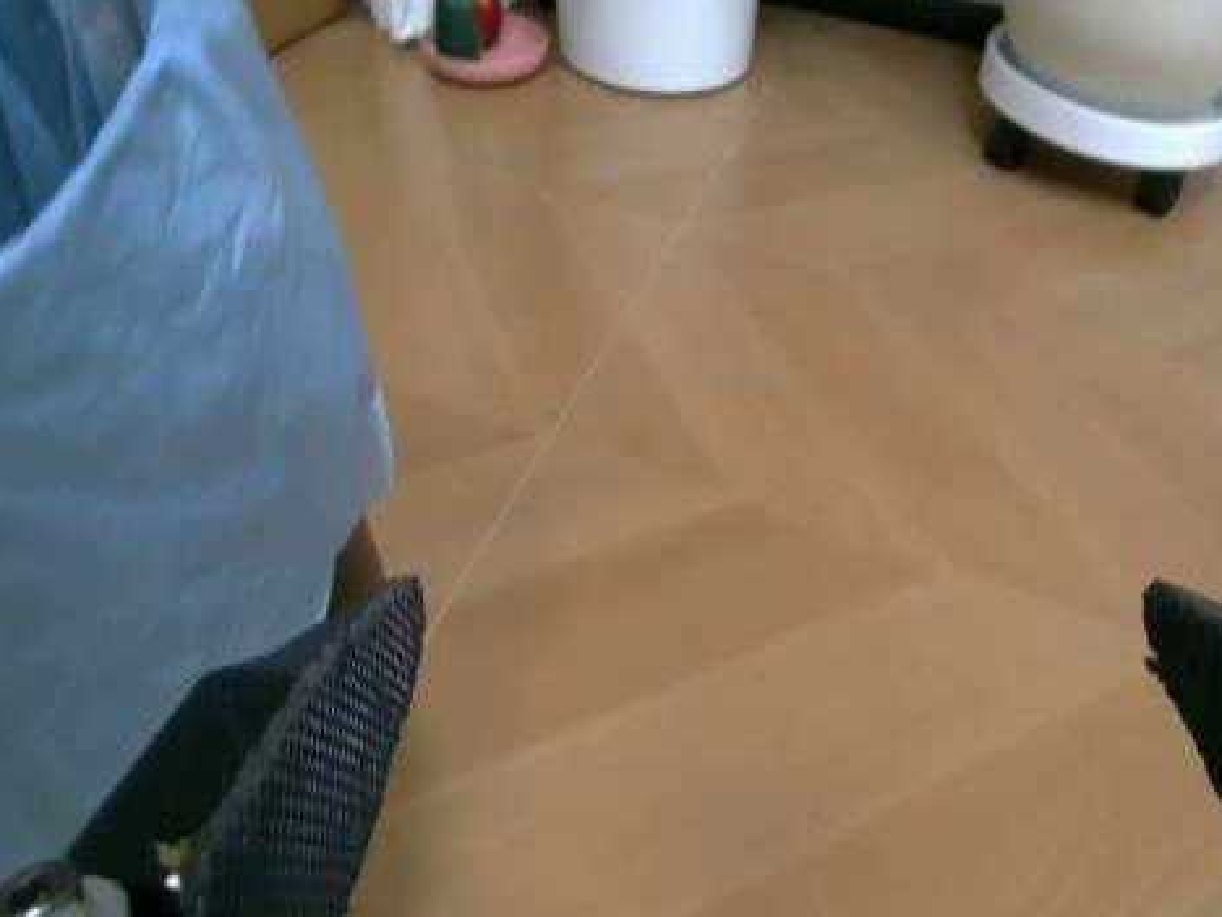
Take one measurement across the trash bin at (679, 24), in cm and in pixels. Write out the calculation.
True size: about 32.5 cm
Edge pixels: (560, 24), (753, 24)
Apparent size = 753 - 560 = 193 px
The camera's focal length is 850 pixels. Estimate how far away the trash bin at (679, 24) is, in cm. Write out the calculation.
Depth = focal length * true size / apparent size = 850 * 32.5 / 193 = 143.1 cm
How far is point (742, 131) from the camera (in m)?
1.336
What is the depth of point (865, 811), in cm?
62.1
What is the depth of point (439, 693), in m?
0.657
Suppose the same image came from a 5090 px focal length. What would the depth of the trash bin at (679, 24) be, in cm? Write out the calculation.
Depth = focal length * true size / apparent size = 5090 * 32.5 / 193 = 857.1 cm
